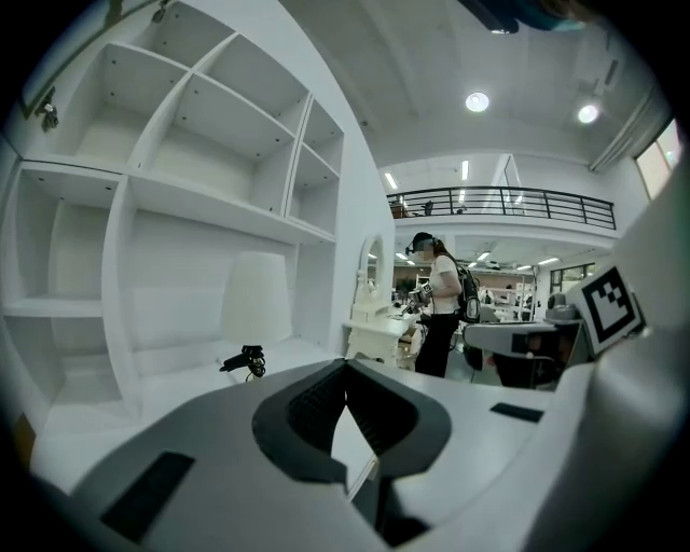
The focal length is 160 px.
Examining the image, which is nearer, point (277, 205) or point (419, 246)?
point (277, 205)

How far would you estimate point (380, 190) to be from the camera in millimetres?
1725

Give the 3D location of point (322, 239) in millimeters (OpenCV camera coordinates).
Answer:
(-90, -142, 613)

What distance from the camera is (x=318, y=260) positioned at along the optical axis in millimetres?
698

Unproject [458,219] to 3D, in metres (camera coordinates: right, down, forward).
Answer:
(2.431, -1.245, 3.012)

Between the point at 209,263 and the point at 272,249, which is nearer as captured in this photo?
the point at 209,263

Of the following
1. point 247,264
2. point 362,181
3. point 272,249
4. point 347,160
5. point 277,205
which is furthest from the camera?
point 362,181

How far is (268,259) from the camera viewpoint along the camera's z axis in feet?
0.87

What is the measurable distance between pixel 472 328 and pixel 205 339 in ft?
2.27

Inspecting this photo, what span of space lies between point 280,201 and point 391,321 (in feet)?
3.96

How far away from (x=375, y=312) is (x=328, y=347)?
2.545 feet

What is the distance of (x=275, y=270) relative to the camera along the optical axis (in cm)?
27.7

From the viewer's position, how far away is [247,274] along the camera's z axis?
252mm

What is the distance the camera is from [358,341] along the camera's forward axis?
1.17m

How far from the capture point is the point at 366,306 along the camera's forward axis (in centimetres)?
136.2

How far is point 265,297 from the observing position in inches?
10.38

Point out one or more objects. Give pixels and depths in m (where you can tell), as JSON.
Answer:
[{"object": "dressing table", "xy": [378, 330], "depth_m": 1.084}, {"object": "desk", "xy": [163, 380]}, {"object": "shelves", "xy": [205, 204], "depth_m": 0.286}, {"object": "person", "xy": [439, 312]}, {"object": "table lamp", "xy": [257, 301], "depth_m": 0.255}]

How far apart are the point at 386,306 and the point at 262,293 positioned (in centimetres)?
150.0
